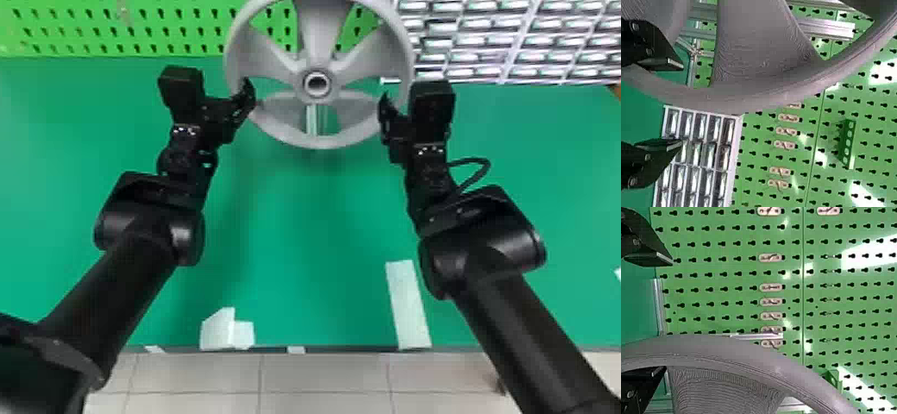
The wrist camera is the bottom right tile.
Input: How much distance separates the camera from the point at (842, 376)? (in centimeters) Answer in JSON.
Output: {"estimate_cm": 71.9}
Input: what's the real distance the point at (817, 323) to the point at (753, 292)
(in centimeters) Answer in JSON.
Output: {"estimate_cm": 25.6}
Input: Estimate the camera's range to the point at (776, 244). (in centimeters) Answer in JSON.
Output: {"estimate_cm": 63.1}
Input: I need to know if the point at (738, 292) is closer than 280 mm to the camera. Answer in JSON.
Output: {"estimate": false}
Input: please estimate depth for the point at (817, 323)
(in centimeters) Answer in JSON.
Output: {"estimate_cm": 68.1}
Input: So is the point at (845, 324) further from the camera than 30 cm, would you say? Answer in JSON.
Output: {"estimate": true}
